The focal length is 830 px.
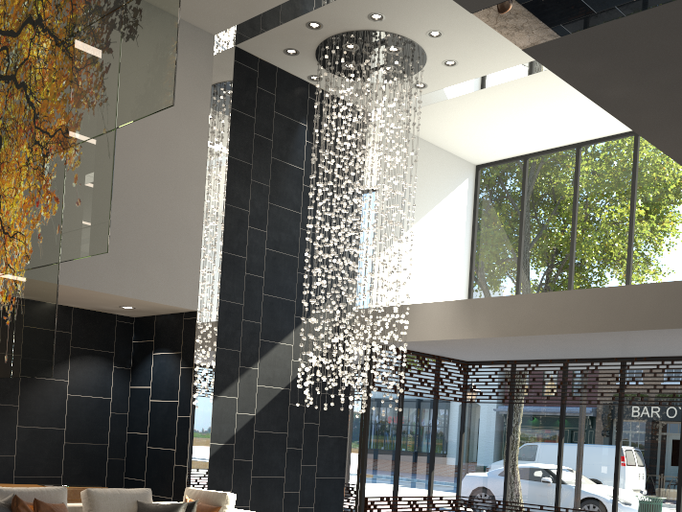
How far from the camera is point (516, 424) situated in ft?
40.1

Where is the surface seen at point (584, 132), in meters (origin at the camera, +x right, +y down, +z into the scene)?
(3.41, -1.66, 12.22)

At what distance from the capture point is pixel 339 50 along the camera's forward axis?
405 inches

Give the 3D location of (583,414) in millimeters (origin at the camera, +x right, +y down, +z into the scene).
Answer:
(3444, 2219, 11528)

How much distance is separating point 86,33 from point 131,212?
15.9ft

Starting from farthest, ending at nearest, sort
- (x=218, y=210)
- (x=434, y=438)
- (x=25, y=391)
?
(x=434, y=438), (x=218, y=210), (x=25, y=391)

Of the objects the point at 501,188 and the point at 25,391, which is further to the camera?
the point at 501,188

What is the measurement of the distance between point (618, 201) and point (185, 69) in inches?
242

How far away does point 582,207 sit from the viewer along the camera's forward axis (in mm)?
12322

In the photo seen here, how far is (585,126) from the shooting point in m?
12.0

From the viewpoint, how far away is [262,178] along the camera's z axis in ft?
34.2

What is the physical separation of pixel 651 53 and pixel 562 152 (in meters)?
10.0

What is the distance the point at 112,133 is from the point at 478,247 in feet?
32.8

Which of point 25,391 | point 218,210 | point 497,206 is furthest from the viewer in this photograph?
point 497,206

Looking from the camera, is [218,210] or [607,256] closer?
[218,210]

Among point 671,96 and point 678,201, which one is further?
point 678,201

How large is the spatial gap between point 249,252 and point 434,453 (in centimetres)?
445

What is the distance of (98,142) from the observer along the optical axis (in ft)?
13.3

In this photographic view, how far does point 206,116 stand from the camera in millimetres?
9900

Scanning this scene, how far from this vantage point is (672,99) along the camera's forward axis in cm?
333

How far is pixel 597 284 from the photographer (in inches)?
468

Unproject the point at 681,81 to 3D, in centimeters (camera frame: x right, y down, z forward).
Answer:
(122, -61, 318)

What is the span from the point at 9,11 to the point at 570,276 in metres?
8.98
